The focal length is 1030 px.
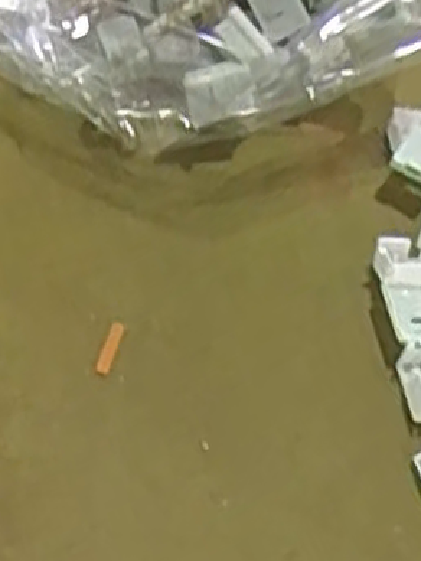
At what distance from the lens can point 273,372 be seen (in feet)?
1.178

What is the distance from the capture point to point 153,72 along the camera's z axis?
1.415ft

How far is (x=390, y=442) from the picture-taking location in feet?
1.143

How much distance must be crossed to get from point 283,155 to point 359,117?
0.046 metres

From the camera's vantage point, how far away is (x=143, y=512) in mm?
312

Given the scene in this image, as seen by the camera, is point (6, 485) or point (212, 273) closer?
point (6, 485)

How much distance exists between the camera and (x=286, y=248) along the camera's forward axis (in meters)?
0.400

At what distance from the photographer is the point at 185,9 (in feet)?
1.388

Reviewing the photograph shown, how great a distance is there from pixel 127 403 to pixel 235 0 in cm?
18.9

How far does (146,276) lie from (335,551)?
0.120 metres

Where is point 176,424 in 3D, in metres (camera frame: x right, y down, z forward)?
(-0.011, 0.047, 0.336)

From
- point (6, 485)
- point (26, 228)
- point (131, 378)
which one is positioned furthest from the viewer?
point (26, 228)

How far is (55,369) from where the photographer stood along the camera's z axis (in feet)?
1.108

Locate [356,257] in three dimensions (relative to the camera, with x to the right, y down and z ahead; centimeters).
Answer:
(5.6, -0.9, 40.1)

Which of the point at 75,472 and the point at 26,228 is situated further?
the point at 26,228

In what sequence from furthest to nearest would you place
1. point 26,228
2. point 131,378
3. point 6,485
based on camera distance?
point 26,228
point 131,378
point 6,485

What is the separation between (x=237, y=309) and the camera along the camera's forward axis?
1.237 ft

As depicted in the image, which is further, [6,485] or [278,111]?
[278,111]

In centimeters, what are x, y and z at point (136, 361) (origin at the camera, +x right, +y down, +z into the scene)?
(-2.5, 2.8, 34.9)

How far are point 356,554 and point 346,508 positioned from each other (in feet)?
0.050

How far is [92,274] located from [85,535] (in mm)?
104

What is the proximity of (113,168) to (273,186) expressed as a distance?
6.5 cm

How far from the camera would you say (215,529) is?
313mm
